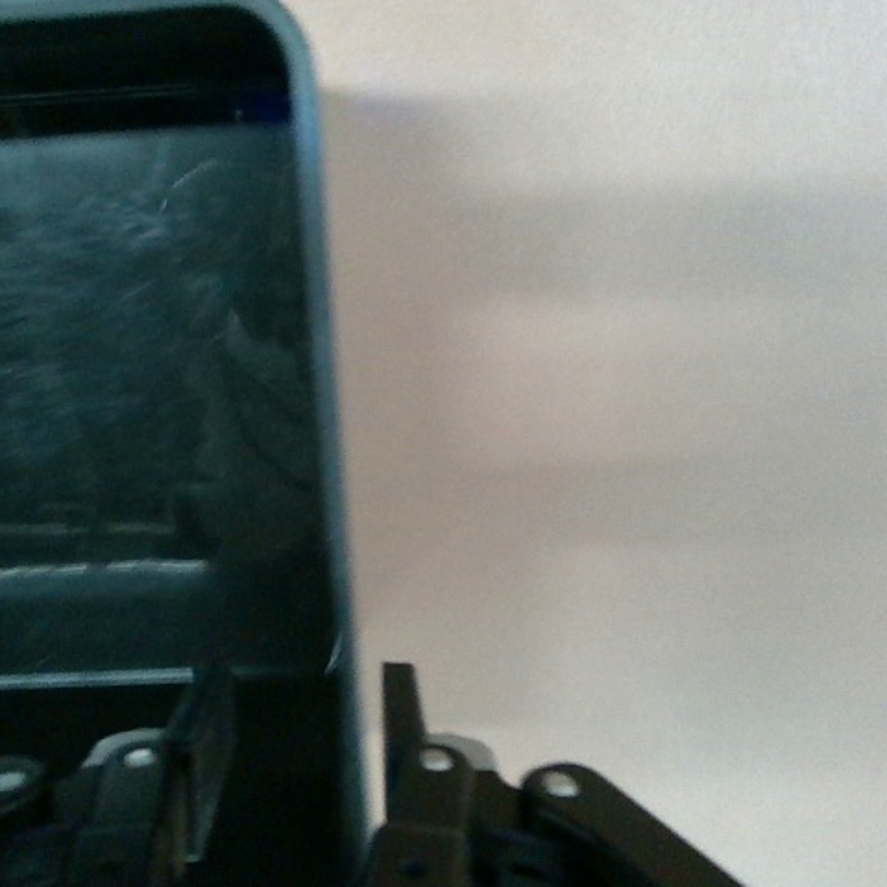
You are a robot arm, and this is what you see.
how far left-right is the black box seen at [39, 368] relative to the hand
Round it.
left 4 in

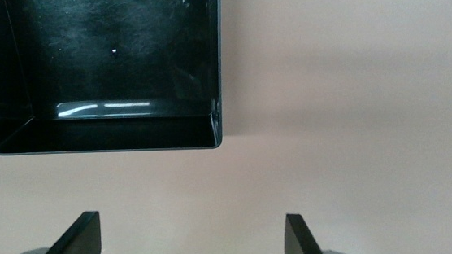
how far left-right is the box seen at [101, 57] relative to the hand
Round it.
left 6 in

